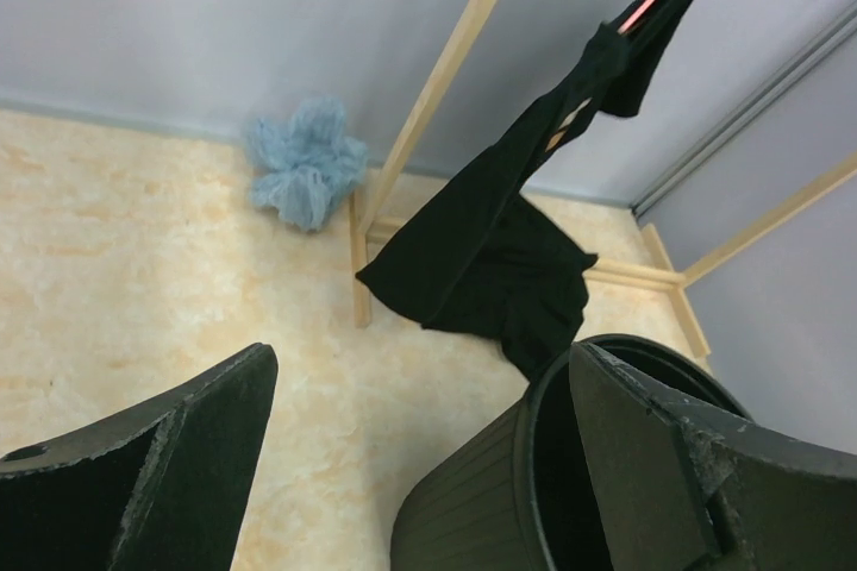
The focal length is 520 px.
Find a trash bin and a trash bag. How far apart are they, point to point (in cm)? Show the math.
Trash bin: pixel (468, 510), depth ≈ 34.6 cm
Trash bag: pixel (307, 161), depth ≈ 60.9 cm
Gap in the image plane ≈ 34.3 cm
Depth gap = 60.9 − 34.6 = 26.3 cm
Distance = √(gap in the image plane² + depth gap²) = √(34.3² + 26.3²) = 43.2 cm
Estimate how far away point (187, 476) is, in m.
0.10
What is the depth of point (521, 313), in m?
0.71
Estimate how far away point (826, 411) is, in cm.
75.3
